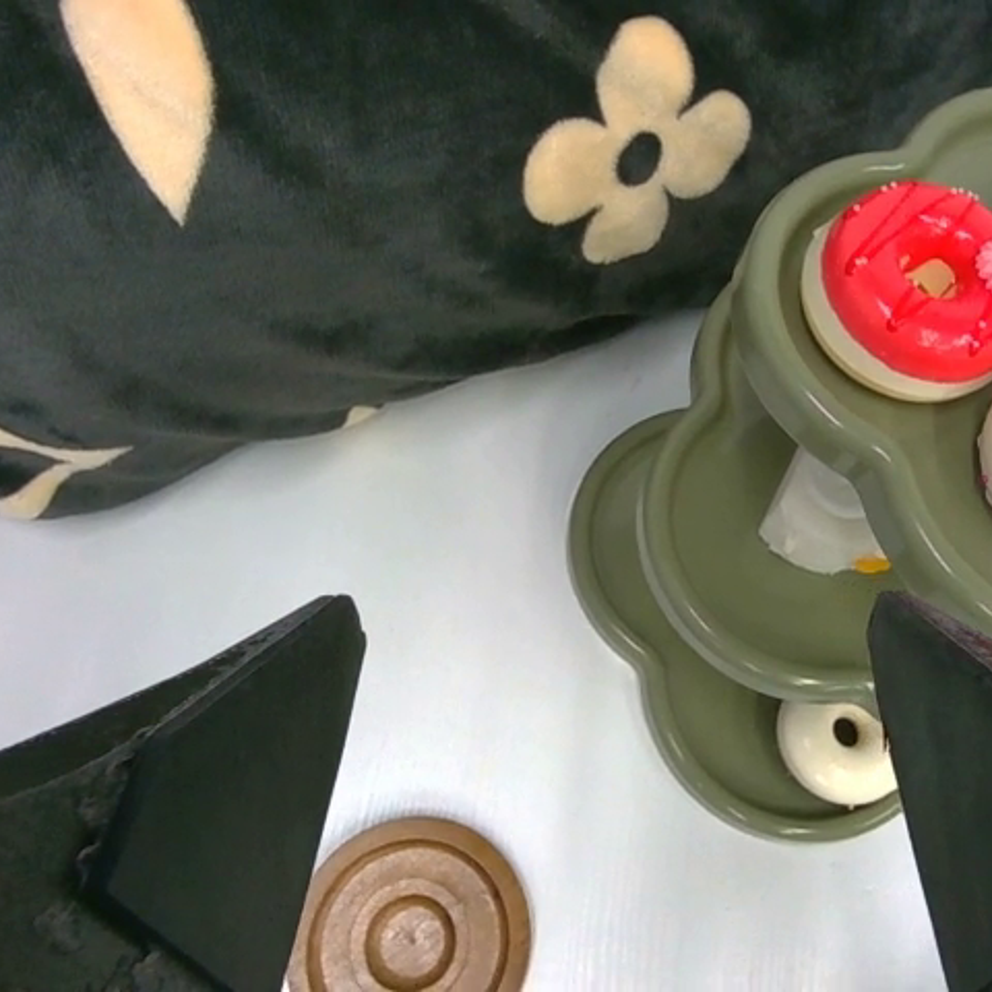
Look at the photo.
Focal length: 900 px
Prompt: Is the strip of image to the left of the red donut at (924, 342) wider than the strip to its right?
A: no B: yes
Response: B

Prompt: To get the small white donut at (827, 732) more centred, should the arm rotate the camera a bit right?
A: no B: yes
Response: B

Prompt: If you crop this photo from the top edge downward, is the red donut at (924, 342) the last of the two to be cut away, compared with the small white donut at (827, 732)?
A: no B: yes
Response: A

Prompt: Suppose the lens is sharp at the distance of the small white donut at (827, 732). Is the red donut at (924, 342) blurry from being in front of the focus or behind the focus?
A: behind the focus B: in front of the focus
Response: B

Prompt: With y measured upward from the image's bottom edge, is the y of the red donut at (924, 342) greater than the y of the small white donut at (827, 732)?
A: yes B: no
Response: A

